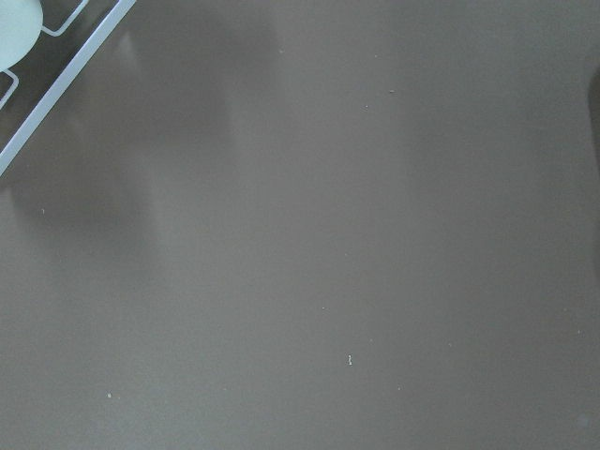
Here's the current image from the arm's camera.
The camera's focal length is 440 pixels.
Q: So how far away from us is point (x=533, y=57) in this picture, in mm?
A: I'd estimate 331 mm.
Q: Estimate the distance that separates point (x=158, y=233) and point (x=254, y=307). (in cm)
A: ~9.3 cm
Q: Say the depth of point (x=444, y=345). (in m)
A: 0.328 m from the camera.
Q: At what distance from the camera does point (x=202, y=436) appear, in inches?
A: Approximately 13.1 in.
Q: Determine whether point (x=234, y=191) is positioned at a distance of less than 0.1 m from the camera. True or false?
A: false
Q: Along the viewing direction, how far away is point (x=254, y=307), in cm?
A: 33.4 cm or so.
